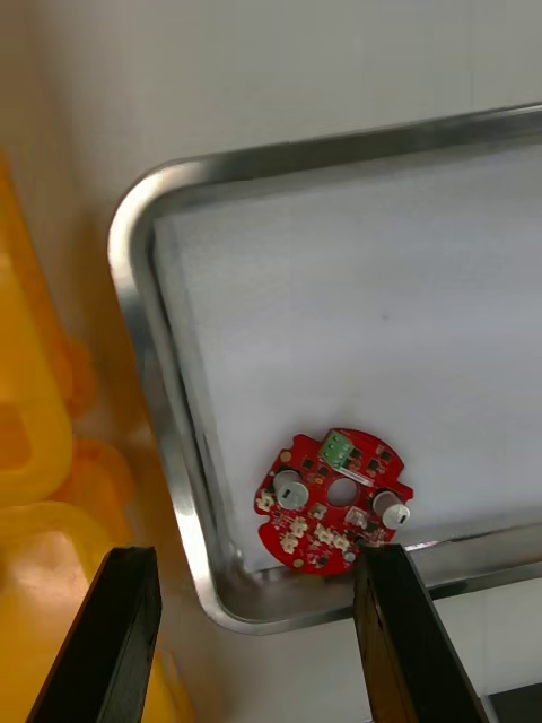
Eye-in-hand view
depth at the spot at pixel (465, 320): 238 mm
estimated depth of the board: 259 mm
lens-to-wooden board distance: not in view
further back: the spot at pixel (519, 531) or the spot at pixel (197, 227): the spot at pixel (519, 531)
